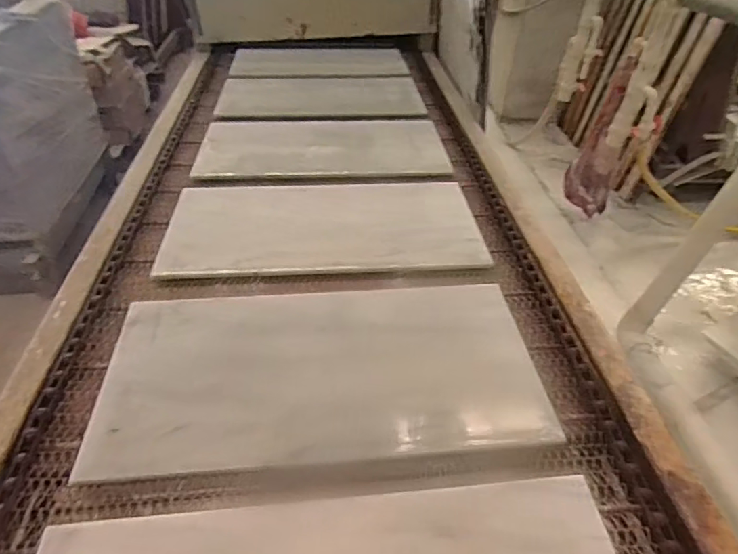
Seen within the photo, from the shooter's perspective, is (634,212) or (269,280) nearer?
(269,280)

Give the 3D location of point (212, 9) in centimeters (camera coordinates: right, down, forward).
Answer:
(-49.3, -84.2, 162.5)

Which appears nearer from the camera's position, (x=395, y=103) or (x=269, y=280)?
(x=269, y=280)

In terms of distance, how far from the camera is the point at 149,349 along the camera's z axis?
2.365 feet

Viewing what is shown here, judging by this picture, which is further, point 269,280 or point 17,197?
point 17,197

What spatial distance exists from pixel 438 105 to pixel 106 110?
61.60 inches

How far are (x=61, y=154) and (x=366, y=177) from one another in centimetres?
121.7

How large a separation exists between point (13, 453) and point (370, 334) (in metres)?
0.482

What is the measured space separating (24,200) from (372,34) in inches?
48.52

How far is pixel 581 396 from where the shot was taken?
2.368ft

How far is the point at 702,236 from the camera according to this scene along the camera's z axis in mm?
1452

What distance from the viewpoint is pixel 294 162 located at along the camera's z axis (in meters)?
1.185

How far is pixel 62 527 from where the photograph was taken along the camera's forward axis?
0.554 metres

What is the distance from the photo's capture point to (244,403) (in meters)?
0.718

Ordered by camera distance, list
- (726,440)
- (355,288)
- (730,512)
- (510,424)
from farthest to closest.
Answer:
(726,440) → (730,512) → (355,288) → (510,424)

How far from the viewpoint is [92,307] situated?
81.0 centimetres

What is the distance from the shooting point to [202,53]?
68.64 inches

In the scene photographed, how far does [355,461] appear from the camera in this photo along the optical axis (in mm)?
658

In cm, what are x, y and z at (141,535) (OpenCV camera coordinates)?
(-24.9, 28.3, 56.6)

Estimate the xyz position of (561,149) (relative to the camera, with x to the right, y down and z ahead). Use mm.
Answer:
(951, -630, 2551)

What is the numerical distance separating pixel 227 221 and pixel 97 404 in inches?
14.79

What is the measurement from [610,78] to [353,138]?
1771 mm

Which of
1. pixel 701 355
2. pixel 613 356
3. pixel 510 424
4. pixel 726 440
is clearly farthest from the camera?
pixel 701 355
